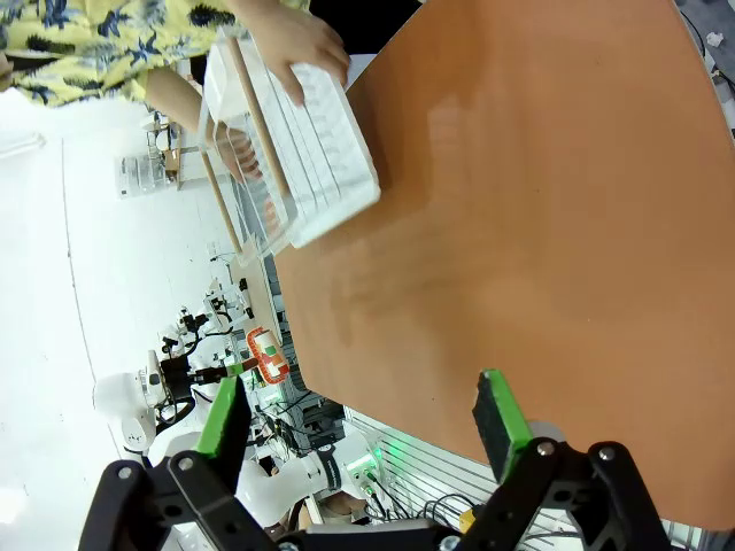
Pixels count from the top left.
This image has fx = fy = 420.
The spot at pixel (14, 343) is how far from the camera?
[a] 11.9 ft
[b] 2.8 ft
[c] 5.8 ft
[a]
Judging by depth only, is the spot at pixel (354, 241) nearer to the viewer than the spot at pixel (148, 185)?
[a] Yes
[b] No
[a]
Depth to the spot at pixel (184, 296), please.
[a] 6.2 ft
[b] 3.9 ft
[c] 15.8 ft
[d] 9.9 ft
[c]
Okay, how far behind the spot at pixel (549, 414) does the spot at pixel (75, 165) sit?
[a] 12.5 ft
[b] 6.2 ft
[a]
Could you tell me how far apart the spot at pixel (148, 185) and the spot at pixel (75, 165) really are?
[a] 3.6 ft
[b] 2.5 ft
[a]
Can you tell how far the spot at pixel (84, 304) is from the camera?
[a] 7.9 ft
[b] 13.7 ft
[b]
Between the spot at pixel (184, 296) and the spot at pixel (14, 343), how far is it?
[a] 7.7 ft
[b] 16.0 ft
[c] 68.5 ft
[d] 33.1 ft
[a]
What's the straight distance from the spot at pixel (84, 304) over to the spot at pixel (549, 414)?
[a] 30.0 ft
[b] 9.7 ft
[c] 17.1 ft
[d] 52.6 ft
[c]
